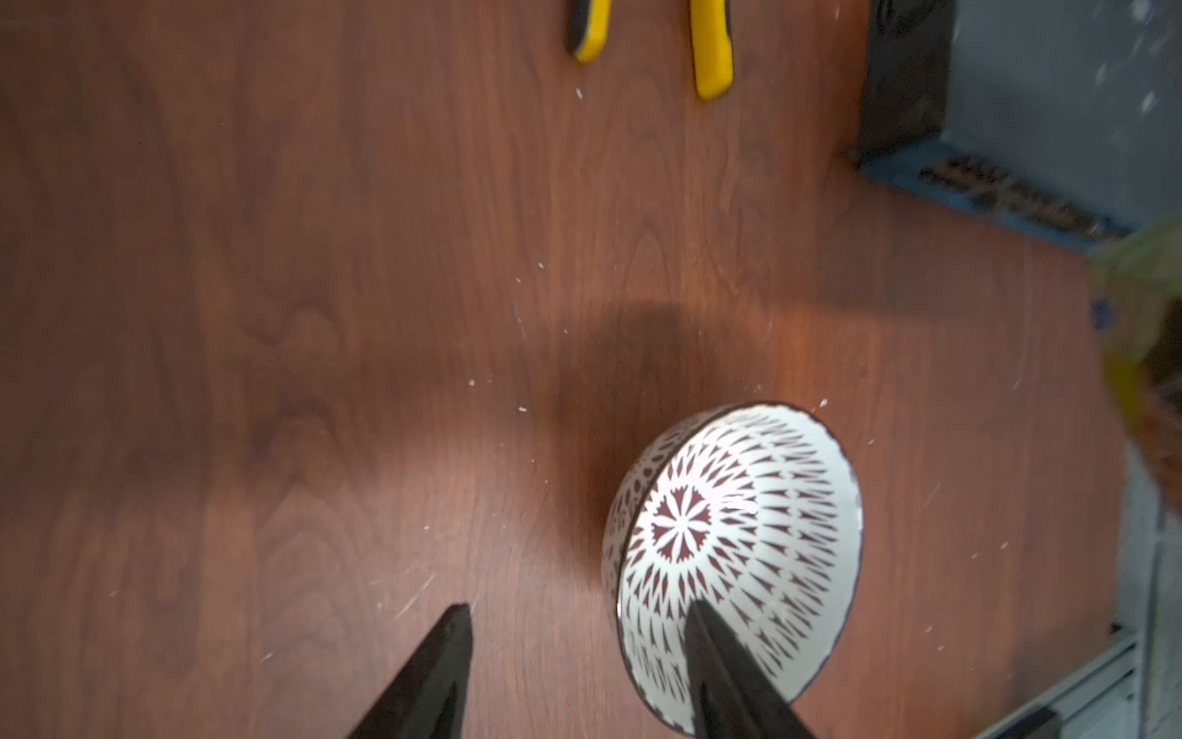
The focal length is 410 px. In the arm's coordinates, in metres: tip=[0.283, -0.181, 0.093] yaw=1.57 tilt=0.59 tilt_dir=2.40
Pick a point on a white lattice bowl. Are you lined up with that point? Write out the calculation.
White lattice bowl: pixel (736, 509)
Spot straight below the gripper: (500, 503)
Offset right in the picture ≈ 0.106 m
Offset up in the picture ≈ -0.011 m
Picture right, in the arm's axes = (cos(yaw), sin(yaw)) = (cos(1.57), sin(1.57)) = (0.001, 1.000)
Picture up, in the arm's axes = (-sin(yaw), cos(yaw)) = (-1.000, 0.001)
Move = offset right * picture right + offset up * picture up = 0.106 * (0.001, 1.000) + (-0.011) * (-1.000, 0.001) = (0.011, 0.106) m
Goal = tip + move = (0.283, -0.181) + (0.011, 0.106) = (0.294, -0.075) m
Distance to move = sqrt(0.011^2 + 0.106^2) = 0.107 m
Lined up (within 0.02 m)? 0.107 >= 0.02, so no
